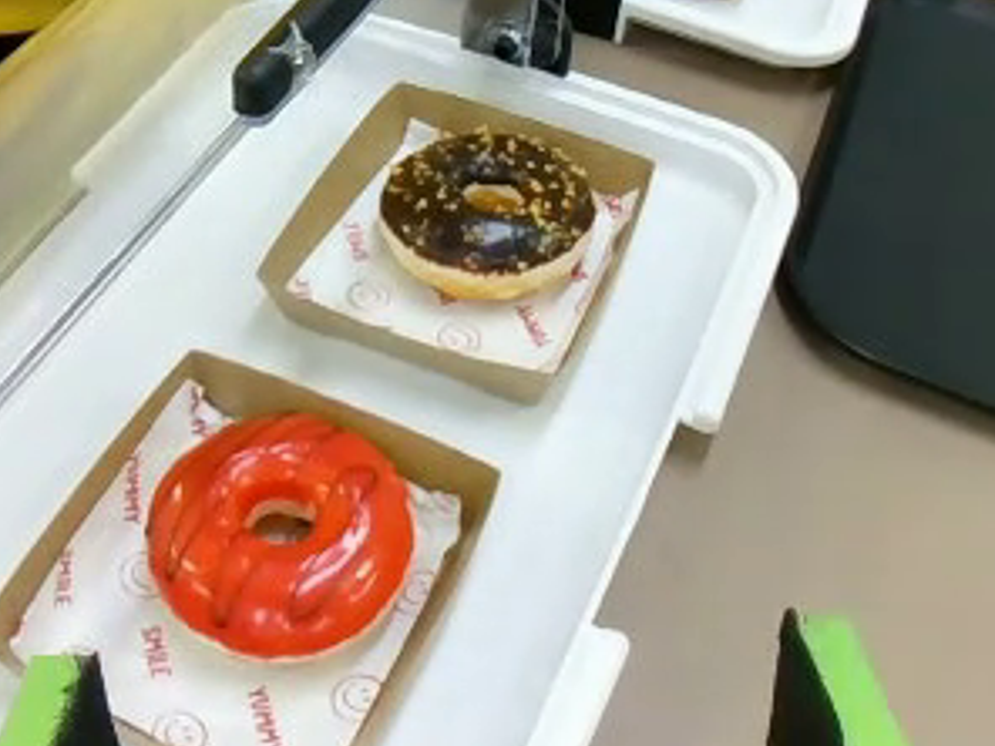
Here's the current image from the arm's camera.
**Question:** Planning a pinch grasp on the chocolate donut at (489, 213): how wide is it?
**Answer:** roughly 9.2 centimetres

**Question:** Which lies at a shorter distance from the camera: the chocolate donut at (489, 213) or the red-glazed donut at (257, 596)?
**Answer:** The red-glazed donut is in front.

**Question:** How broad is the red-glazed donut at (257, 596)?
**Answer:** About 8.9 centimetres.

